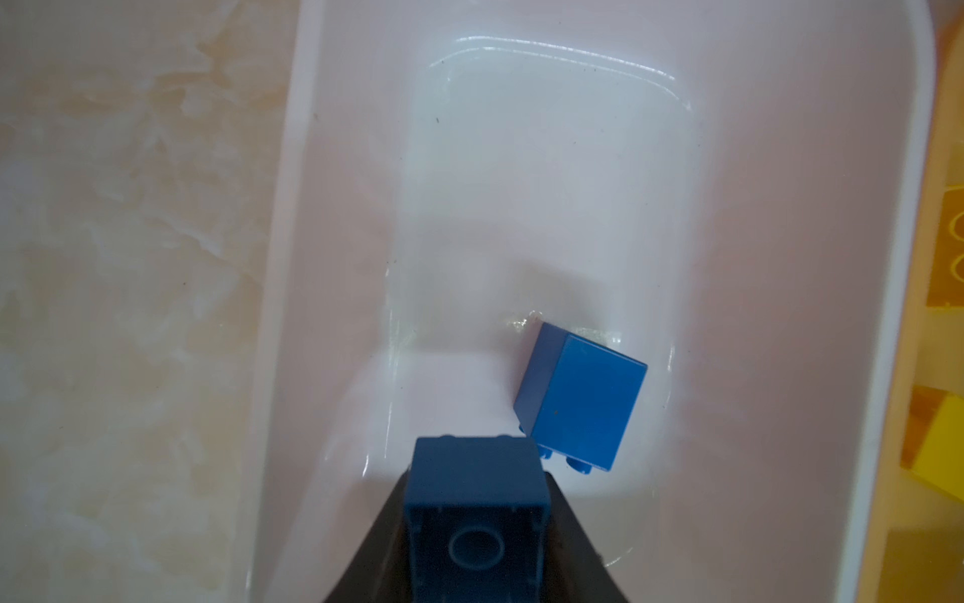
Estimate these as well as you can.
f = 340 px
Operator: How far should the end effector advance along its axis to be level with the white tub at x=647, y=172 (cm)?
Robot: About 9.3 cm, forward only.
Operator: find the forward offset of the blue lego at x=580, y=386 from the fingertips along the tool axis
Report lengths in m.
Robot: That'd be 0.030 m.
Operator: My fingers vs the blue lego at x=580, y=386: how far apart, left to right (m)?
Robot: From here, 0.038 m to the right.
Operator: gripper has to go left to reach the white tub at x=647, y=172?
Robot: nope
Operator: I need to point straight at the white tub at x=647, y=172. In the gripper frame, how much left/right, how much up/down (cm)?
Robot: Move the gripper 7.8 cm to the right and 6.6 cm up.
